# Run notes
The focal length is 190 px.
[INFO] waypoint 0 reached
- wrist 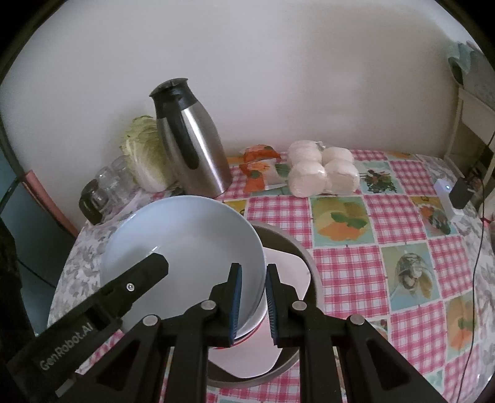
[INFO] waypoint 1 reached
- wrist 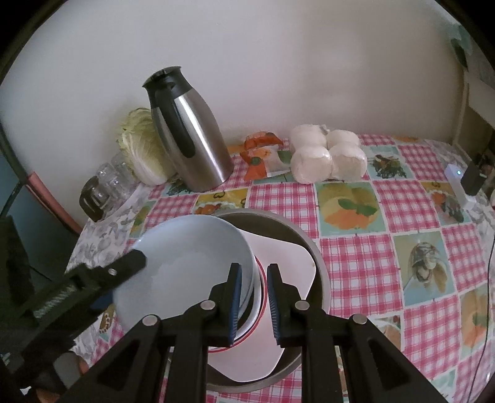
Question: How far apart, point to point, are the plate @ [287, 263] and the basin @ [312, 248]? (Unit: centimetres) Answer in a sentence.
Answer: The basin @ [312, 248] lies at a distance from the plate @ [287, 263] of about 3.4 centimetres.

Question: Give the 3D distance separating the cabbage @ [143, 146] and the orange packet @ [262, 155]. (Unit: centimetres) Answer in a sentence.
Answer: The distance separating the cabbage @ [143, 146] and the orange packet @ [262, 155] is roughly 27.1 centimetres.

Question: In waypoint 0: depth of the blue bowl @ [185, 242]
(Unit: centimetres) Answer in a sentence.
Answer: The image puts the blue bowl @ [185, 242] at a depth of 15.0 centimetres.

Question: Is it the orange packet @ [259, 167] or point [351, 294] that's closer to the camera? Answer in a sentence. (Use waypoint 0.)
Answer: Between the orange packet @ [259, 167] and point [351, 294], the one that comes first in depth is point [351, 294].

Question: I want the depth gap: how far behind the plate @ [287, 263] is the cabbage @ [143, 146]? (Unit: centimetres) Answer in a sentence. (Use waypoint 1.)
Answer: Measured from the camera, the cabbage @ [143, 146] sits behind the plate @ [287, 263] by 14.5 centimetres.

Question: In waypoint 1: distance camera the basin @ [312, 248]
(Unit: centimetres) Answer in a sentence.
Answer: The basin @ [312, 248] lies at roughly 20.8 centimetres from the camera.

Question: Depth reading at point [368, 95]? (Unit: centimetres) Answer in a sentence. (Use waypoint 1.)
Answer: Point [368, 95] is at a depth of 34.6 centimetres.

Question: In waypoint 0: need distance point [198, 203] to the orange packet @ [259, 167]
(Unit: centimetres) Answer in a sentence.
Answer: The actual distance between point [198, 203] and the orange packet @ [259, 167] is close to 28.2 centimetres.

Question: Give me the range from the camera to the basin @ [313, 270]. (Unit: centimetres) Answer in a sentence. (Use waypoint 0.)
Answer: The z-distance from the camera to the basin @ [313, 270] is 22.2 centimetres.

